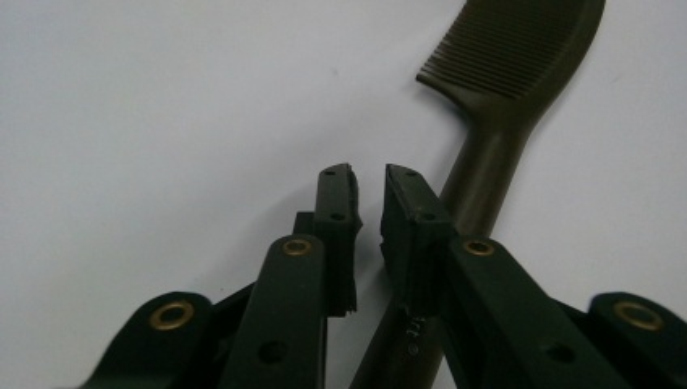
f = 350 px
### Check: the spot at (273,158) nearer than 5 cm to camera?
1. No 2. Yes
1

### Say the depth of the spot at (366,295).
1. 19.0 cm 2. 11.3 cm
2

### I'd like the distance from the camera to the spot at (435,260).
1. 1.0 cm 2. 2.0 cm 3. 7.9 cm 4. 4.0 cm
3

### At what distance from the camera does the spot at (201,162) appear?
1. 12.9 cm 2. 8.1 cm
1

### If I'm looking through this camera, how far away is the spot at (332,360)?
1. 10.7 cm 2. 5.0 cm 3. 1.1 cm 4. 2.4 cm
1

### I'm wondering how far the spot at (435,260) is from the spot at (273,158).
1. 13.4 cm 2. 7.4 cm 3. 4.1 cm
2

